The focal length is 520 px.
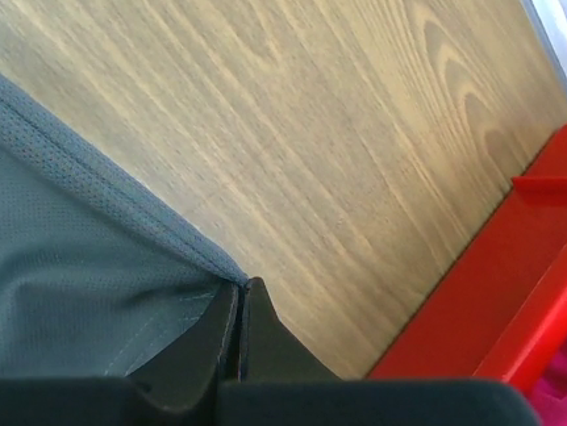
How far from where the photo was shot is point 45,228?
0.18 m

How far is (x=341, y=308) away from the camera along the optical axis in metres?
0.23

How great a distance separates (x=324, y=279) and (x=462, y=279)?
6.9 cm

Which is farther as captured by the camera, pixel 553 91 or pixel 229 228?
pixel 553 91

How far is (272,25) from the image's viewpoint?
0.21 metres

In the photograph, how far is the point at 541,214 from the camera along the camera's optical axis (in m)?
0.24

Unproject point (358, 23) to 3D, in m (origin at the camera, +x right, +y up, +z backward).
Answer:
(0.032, 0.083, -0.227)

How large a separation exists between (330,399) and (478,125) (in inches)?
10.06

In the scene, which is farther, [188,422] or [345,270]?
[345,270]

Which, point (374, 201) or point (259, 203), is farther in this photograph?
point (374, 201)

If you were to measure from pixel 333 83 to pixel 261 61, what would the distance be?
0.114 ft

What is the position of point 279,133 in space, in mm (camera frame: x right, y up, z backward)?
(-2, 33, -213)

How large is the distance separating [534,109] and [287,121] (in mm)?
151

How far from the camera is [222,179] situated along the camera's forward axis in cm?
20.3

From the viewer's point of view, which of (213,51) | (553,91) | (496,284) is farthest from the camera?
(553,91)

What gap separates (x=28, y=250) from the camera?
182 mm

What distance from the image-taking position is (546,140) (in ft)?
0.94

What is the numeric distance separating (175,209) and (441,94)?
0.14 metres

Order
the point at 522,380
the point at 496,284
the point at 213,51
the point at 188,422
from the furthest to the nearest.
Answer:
the point at 496,284 > the point at 213,51 > the point at 522,380 > the point at 188,422

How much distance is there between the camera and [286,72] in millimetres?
213

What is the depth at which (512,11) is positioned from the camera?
0.27 metres

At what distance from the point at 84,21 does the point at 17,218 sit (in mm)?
73

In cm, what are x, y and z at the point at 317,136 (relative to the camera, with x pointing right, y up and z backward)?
(1.4, 3.3, -22.1)
